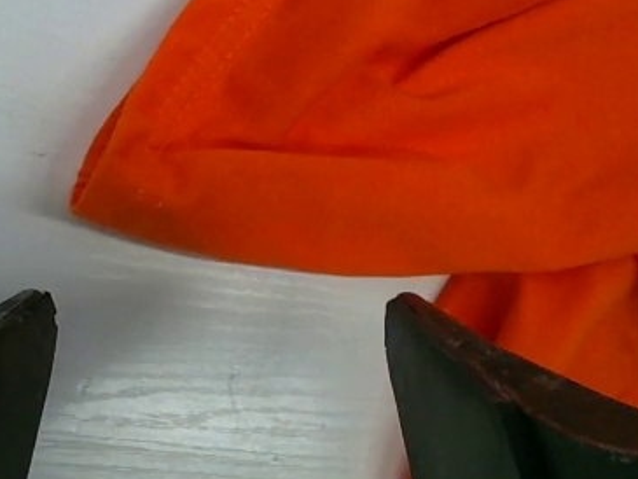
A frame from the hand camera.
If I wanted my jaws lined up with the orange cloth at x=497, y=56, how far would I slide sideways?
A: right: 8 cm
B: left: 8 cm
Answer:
A: right: 8 cm
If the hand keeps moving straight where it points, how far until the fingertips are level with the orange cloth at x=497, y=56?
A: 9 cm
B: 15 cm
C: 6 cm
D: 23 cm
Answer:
A: 9 cm
